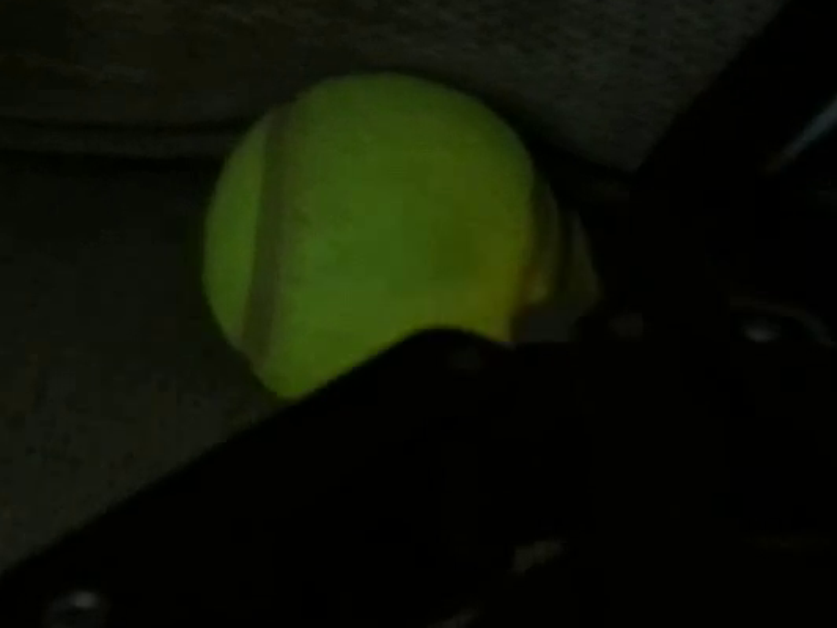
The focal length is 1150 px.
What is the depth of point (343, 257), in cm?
17.8
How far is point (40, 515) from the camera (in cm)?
18.2
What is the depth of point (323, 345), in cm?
17.9
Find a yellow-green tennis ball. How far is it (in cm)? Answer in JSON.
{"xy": [379, 216], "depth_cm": 17.9}
